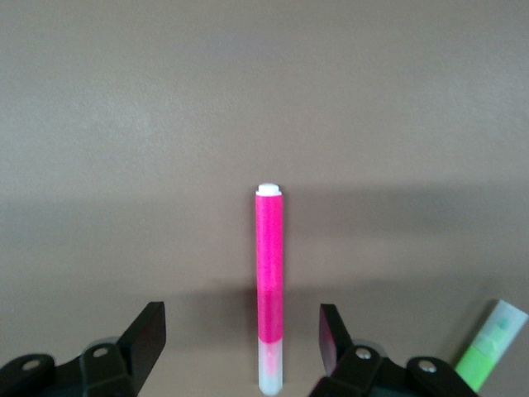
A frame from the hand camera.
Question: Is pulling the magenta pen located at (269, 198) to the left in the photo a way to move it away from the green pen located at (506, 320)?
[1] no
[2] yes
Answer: 2

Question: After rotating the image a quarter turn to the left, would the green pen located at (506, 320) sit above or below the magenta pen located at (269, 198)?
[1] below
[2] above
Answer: 2

